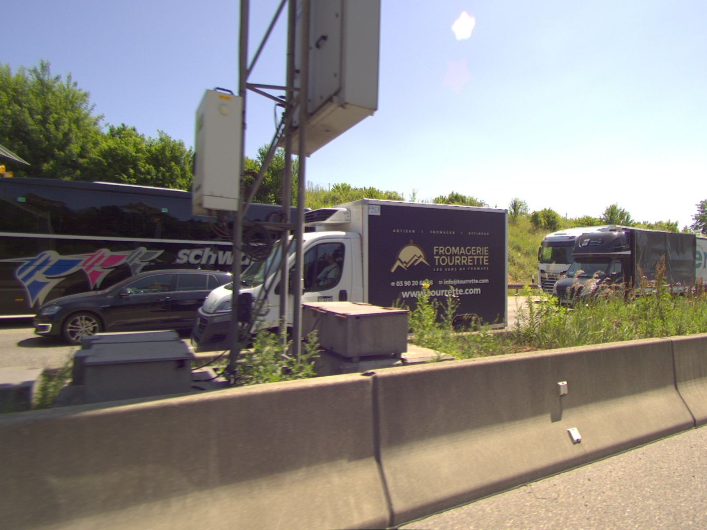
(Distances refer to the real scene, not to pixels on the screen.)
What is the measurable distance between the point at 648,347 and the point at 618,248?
14.7 m

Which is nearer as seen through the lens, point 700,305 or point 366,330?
point 366,330

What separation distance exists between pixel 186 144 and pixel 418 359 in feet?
7.67

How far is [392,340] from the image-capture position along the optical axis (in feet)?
10.7

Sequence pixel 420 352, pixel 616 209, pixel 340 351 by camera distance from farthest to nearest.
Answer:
pixel 616 209, pixel 420 352, pixel 340 351

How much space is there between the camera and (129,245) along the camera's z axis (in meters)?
12.3

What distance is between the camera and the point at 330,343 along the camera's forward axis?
311 centimetres

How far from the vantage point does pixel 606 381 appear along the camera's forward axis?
12.3 ft

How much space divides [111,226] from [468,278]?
967 centimetres

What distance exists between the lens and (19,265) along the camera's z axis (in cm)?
1115

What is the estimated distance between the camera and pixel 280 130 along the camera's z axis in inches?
139

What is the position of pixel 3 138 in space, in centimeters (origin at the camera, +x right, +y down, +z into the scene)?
(-1717, -599, 2267)

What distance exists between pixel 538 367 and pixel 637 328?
7.35 ft

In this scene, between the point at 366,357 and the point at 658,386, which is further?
the point at 658,386

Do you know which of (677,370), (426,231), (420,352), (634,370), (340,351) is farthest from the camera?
(426,231)

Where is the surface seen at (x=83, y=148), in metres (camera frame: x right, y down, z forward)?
(-14.86, -6.18, 25.19)

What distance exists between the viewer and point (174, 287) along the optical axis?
9995 millimetres

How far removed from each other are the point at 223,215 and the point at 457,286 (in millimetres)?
5293

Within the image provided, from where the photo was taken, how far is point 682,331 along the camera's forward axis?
4742 millimetres

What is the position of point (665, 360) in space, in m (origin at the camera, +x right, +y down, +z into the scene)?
(3.19, 0.94, 4.23)

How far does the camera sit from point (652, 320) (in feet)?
15.4

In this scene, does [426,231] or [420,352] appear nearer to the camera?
[420,352]

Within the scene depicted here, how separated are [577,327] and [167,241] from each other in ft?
37.1
